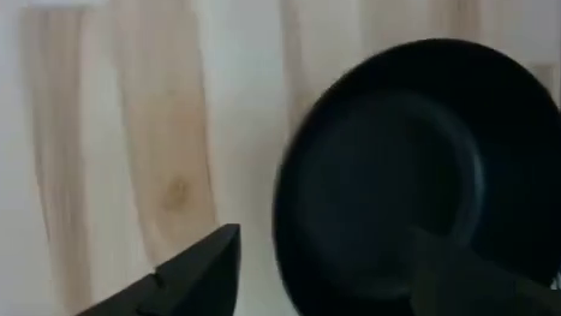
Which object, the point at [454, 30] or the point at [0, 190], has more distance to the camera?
the point at [454, 30]
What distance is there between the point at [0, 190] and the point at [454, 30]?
26.6 centimeters
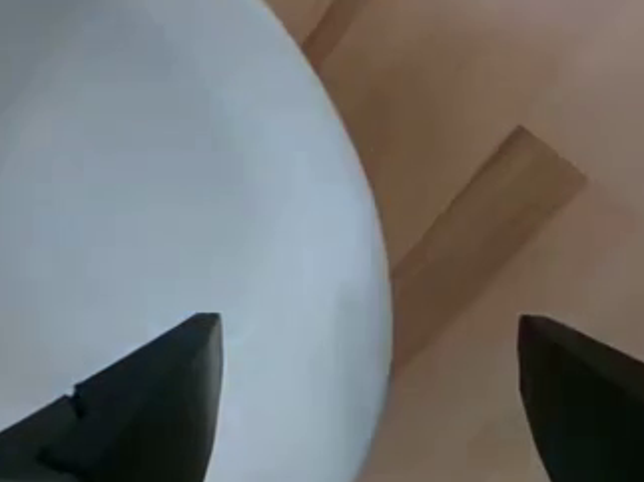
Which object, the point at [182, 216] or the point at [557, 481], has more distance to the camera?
the point at [182, 216]
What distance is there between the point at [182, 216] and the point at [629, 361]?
10.2 centimeters
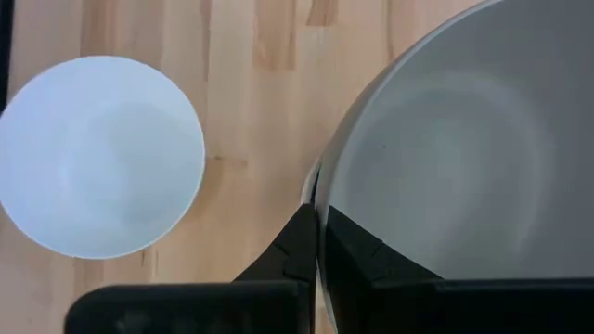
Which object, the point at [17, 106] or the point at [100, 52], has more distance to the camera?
the point at [100, 52]
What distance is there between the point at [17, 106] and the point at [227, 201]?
17.9 centimeters
